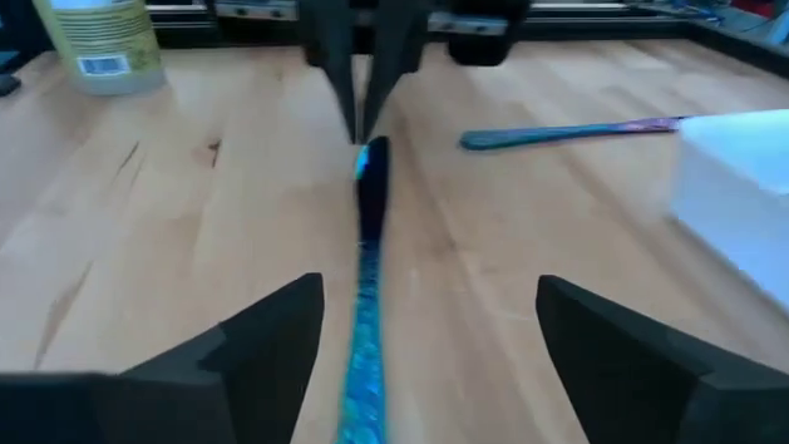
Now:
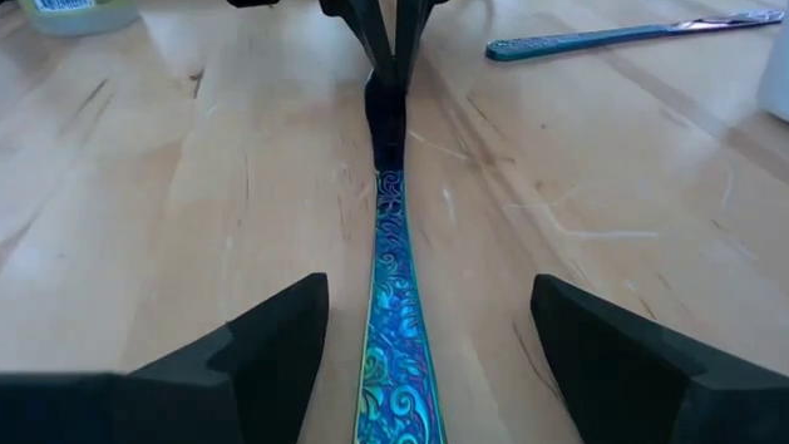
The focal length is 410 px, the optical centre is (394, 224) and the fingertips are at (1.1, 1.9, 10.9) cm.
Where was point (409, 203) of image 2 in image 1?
[383, 280]
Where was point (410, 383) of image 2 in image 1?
[369, 425]
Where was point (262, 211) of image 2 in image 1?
[268, 280]
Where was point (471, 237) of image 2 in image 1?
[427, 314]
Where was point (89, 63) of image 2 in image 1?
[123, 124]
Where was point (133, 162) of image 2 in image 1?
[163, 225]
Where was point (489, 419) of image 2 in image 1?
out of view
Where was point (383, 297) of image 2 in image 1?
[357, 358]
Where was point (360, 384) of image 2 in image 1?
[336, 428]
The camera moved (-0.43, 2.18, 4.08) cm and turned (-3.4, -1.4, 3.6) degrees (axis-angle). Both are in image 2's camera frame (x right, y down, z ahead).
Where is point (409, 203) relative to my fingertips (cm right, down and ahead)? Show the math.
Match in image 1: (383, 280)
Lens distortion: small
Without the rotation = (383, 280) rotated by (3.4, 1.4, -3.6) degrees = (396, 256)
Disparity in y = 256 - 203 = 53 px
Pixels from centre = 256 - 224 = 32 px
Depth = (focal length · move down - pixels from centre · move ahead) / disparity = (410 · 2.18 - 32 · 4.08) / 53 = (893.8 - 130.56) / 53 = 763.24 / 53 = 14.4 cm
Right of the camera = (x - centre x) · depth / focal length = (409 - 394) · 14.4 / 410 = 0.5 cm
Down from the camera = (y - centre y) · depth / focal length = (203 - 224) · 14.4 / 410 = -0.7 cm
Offset = (right, down, depth) - fingertips = (0.5, -0.7, 14.4) - (1.1, 1.9, 10.9) = (-0.6, -2.6, 3.5) cm
Would the fingertips close on that exact spot? no
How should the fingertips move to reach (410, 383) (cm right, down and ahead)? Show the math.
Match in image 1: (369, 425)
Lens distortion: small
Without the rotation = (369, 425) rotated by (3.4, 1.4, -3.6) degrees = (391, 396)
Disparity in x = 391 - 410 = -19 px
Pixels from centre = 391 - 394 = -3 px
Depth = (focal length · move right - pixels from centre · move ahead) / disparity = (410 · (-0.43) - (-3) · 4.08) / (-19) = (-176.3 - (-12.24)) / (-19) = -164.06 / (-19) = 8.6 cm
Right of the camera = (x - centre x) · depth / focal length = (410 - 394) · 8.6 / 410 = 0.3 cm
Down from the camera = (y - centre y) · depth / focal length = (383 - 224) · 8.6 / 410 = 3.3 cm
Offset = (right, down, depth) - fingertips = (0.3, 3.3, 8.6) - (1.1, 1.9, 10.9) = (-0.8, 1.4, -2.3) cm
Would the fingertips close on that exact spot? maybe
